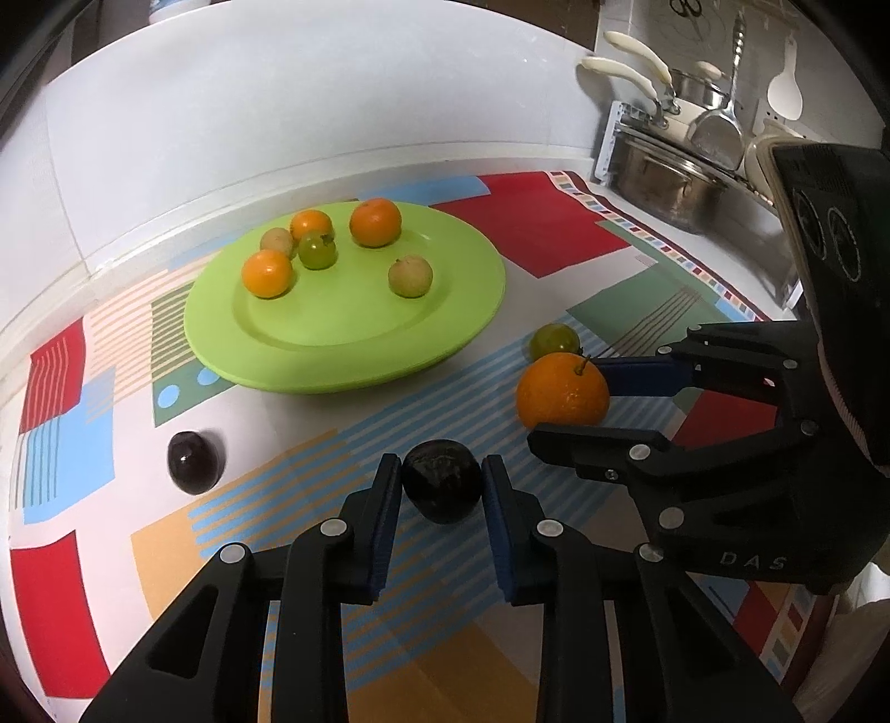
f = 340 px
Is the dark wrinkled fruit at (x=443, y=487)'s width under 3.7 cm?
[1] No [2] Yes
2
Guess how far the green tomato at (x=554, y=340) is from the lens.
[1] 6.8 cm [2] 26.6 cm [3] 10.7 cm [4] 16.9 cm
4
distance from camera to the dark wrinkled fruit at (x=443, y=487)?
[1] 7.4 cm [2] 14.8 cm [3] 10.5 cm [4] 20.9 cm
3
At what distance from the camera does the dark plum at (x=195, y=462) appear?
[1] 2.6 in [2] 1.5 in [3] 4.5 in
3
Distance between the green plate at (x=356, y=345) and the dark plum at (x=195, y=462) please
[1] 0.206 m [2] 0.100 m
2
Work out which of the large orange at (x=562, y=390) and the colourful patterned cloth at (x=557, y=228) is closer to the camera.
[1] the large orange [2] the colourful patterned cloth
1
